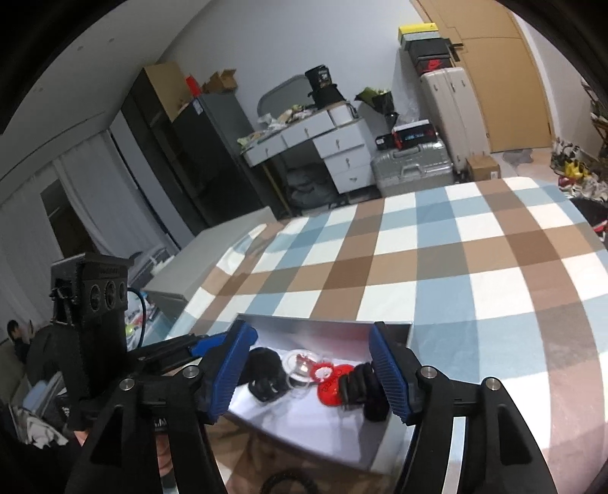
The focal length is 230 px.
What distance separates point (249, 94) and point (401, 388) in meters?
2.474

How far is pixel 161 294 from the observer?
54.1cm

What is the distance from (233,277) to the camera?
48.9cm

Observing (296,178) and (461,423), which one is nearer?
(461,423)

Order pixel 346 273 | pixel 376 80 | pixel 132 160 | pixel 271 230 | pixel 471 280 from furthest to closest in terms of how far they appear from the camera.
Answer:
pixel 132 160, pixel 376 80, pixel 271 230, pixel 346 273, pixel 471 280

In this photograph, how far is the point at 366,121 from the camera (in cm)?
159.9

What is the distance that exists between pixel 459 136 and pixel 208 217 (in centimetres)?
248.0

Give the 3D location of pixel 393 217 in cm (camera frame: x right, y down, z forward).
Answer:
(14.6, -8.1, 38.7)

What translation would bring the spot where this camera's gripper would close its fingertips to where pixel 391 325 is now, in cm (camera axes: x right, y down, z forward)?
(5.4, 0.5, 1.9)

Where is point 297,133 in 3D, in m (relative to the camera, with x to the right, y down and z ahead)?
(-0.088, -0.923, 1.481)

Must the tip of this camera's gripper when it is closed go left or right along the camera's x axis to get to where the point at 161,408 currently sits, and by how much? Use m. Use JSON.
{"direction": "left", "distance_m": 0.052}

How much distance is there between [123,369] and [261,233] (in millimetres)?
484

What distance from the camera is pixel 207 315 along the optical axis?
41.0 centimetres

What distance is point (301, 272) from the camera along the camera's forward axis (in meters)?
0.380

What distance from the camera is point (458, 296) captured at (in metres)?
0.203

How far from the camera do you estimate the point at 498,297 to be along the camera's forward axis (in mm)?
174

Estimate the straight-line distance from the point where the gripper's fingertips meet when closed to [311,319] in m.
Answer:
0.058

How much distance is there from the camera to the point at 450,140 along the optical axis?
110.1cm

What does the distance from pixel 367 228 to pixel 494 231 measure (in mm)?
216

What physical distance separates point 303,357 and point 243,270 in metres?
0.335

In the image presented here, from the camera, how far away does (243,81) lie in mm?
1686

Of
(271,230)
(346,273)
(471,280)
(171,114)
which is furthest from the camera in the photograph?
(171,114)

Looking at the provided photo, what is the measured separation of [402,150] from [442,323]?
1.235 metres

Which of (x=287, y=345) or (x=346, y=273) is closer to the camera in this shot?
(x=287, y=345)

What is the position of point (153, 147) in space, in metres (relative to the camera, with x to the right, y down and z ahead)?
(-1.817, -1.357, 2.024)

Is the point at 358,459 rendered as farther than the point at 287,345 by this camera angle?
No

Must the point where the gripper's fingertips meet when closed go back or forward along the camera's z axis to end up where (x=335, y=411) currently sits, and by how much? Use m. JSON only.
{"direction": "forward", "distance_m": 0.041}
